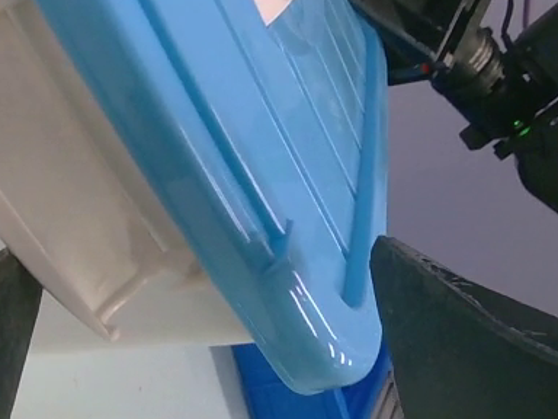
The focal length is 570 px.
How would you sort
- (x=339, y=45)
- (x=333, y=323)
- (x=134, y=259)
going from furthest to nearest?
(x=339, y=45) > (x=333, y=323) > (x=134, y=259)

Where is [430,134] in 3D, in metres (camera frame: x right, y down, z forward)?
(0.221, -0.111, 0.860)

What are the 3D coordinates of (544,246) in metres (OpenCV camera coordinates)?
(0.364, 0.050, 0.831)

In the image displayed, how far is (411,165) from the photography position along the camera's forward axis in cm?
87.4

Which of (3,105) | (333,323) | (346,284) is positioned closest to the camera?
(3,105)

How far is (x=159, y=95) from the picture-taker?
0.119m

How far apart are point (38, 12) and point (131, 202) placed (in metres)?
0.052

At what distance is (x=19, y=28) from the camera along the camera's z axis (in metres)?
0.119

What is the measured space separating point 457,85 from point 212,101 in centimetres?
37.3

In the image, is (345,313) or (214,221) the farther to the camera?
(345,313)

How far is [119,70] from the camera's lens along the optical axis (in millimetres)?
115

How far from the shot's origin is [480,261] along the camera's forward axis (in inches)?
33.90

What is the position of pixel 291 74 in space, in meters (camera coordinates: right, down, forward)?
(0.004, -0.052, 0.219)

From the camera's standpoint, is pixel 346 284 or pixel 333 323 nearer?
pixel 333 323

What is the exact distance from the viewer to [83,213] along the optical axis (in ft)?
0.459

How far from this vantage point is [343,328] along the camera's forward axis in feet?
0.596

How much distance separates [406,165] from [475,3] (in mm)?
451

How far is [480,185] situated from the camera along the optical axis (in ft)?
2.784

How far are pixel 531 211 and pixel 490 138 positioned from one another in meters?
0.362

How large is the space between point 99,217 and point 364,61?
0.895 feet

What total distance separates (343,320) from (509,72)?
368 millimetres

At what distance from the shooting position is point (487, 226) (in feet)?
2.793

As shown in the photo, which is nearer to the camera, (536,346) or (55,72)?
(536,346)
